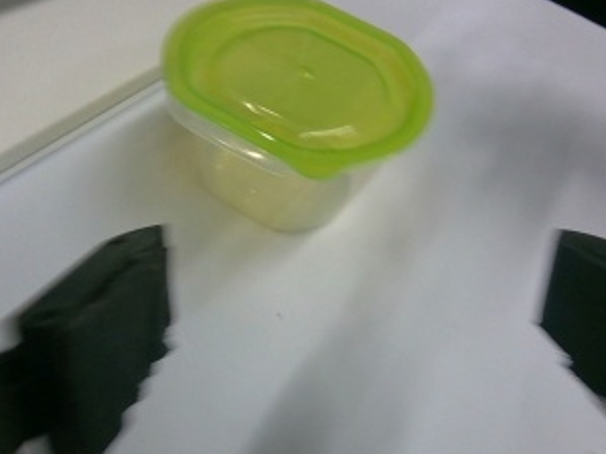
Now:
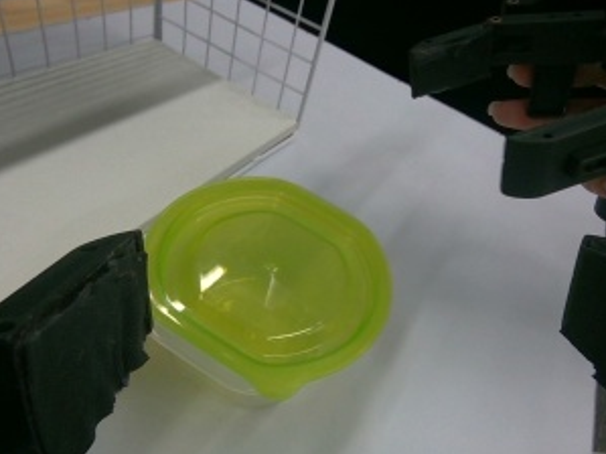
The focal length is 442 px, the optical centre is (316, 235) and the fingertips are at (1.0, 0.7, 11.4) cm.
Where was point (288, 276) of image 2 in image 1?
[322, 84]
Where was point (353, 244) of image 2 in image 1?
[390, 56]
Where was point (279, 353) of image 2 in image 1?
[317, 145]
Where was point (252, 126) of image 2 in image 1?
out of view
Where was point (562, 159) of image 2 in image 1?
out of view
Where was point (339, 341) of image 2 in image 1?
[379, 136]
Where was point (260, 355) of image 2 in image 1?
[296, 142]
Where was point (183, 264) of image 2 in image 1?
[209, 68]
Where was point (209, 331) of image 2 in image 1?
[240, 117]
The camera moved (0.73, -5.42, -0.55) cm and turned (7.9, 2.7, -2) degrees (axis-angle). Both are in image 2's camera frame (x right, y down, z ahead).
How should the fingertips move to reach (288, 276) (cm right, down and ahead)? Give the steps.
In image 1: (322, 84)
Lens distortion: small
Corrected for the turn = (322, 84) rotated by (-7.9, -2.7, 2) degrees = (305, 149)
Parallax in y = 149 − 276 = -127 px
Pixels from centre = 149 − 235 = -86 px
Depth = (focal length × move down − pixels from centre × move ahead) ÷ parallax = (442 × (-5.42) − (-86) × (-0.55)) ÷ (-127) = (-2395.64 − 47.3) ÷ (-127) = -2442.94 ÷ (-127) = 19.2 cm
Right of the camera = (x − centre x) × depth ÷ focal length = (288 − 316) × 19.2 ÷ 442 = -1.2 cm
Down from the camera = (y − centre y) × depth ÷ focal length = (276 − 235) × 19.2 ÷ 442 = 1.8 cm
From the fingertips = (right, down, depth) − fingertips = (-1.2, 1.8, 19.2) − (1.0, 0.7, 11.4) = (-2.2, 1.1, 7.8) cm
Between the fingers? no
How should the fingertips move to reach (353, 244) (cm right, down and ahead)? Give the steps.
In image 1: (390, 56)
Lens distortion: small
Corrected for the turn = (390, 56) rotated by (-7.9, -2.7, 2) degrees = (371, 127)
Parallax in y = 127 − 244 = -117 px
Pixels from centre = 127 − 235 = -108 px
Depth = (focal length × move down − pixels from centre × move ahead) ÷ parallax = (442 × (-5.42) − (-108) × (-0.55)) ÷ (-117) = (-2395.64 − 59.4) ÷ (-117) = -2455.04 ÷ (-117) = 21.0 cm
Right of the camera = (x − centre x) × depth ÷ focal length = (353 − 316) × 21.0 ÷ 442 = 1.8 cm
Down from the camera = (y − centre y) × depth ÷ focal length = (244 − 235) × 21.0 ÷ 442 = 0.4 cm
From the fingertips = (right, down, depth) − fingertips = (1.8, 0.4, 21.0) − (1.0, 0.7, 11.4) = (0.8, -0.3, 9.6) cm
Between the fingers? no
